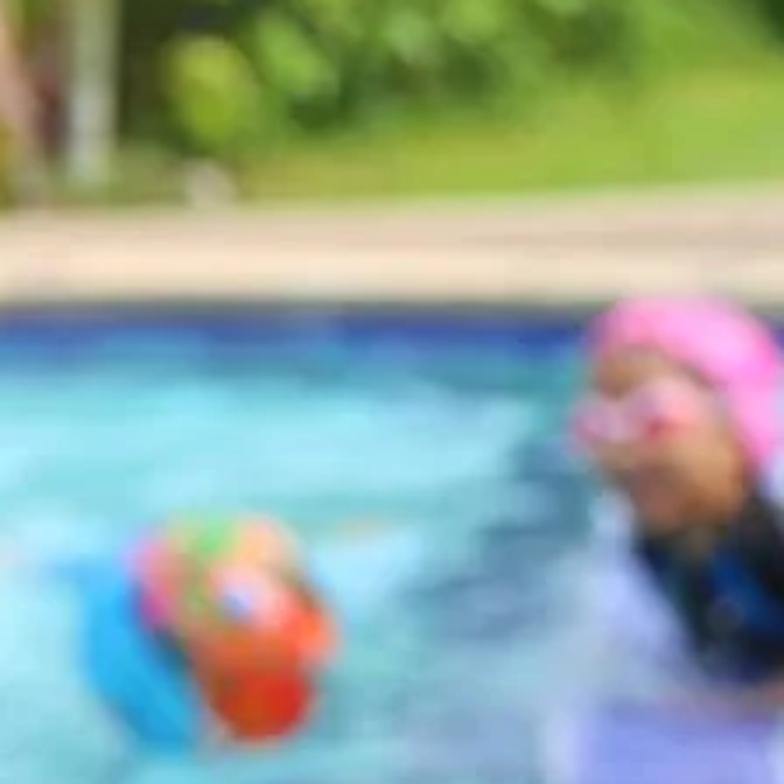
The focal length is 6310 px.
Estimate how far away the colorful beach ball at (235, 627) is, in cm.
833.9
